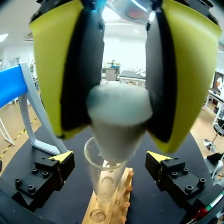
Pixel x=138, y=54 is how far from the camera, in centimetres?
428.5 cm or so.
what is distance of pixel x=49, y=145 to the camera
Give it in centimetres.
Around 26.2 cm.
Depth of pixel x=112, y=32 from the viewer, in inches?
It's 138.9 in away.
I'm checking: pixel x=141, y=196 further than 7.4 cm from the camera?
yes
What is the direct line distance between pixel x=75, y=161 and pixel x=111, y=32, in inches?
I get 196.9 in.
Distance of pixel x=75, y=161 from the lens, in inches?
It's roughly 9.5 in from the lens.
